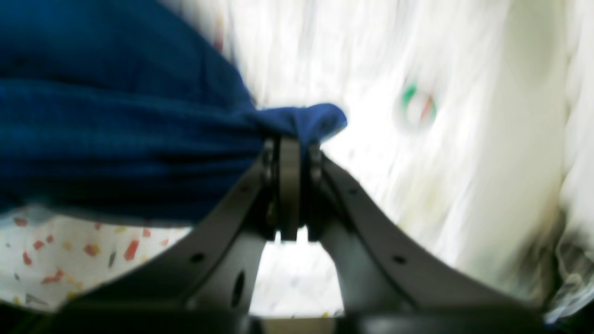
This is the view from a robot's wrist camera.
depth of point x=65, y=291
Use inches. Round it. 9 inches
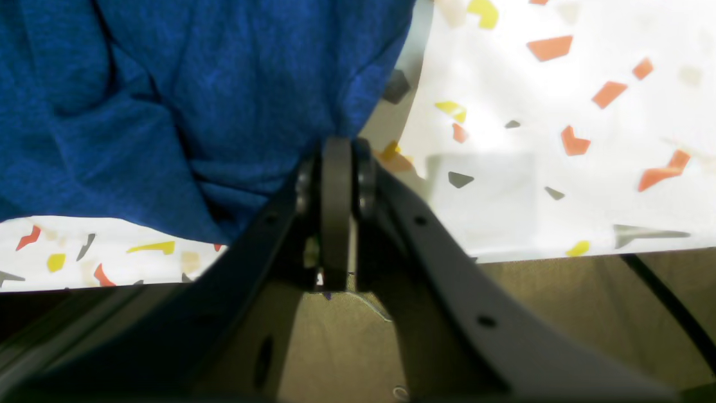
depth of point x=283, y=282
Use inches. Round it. 3 inches
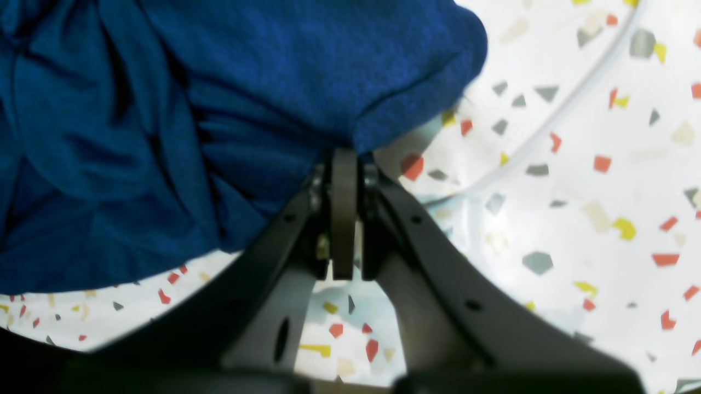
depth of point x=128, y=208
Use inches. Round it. 7 inches
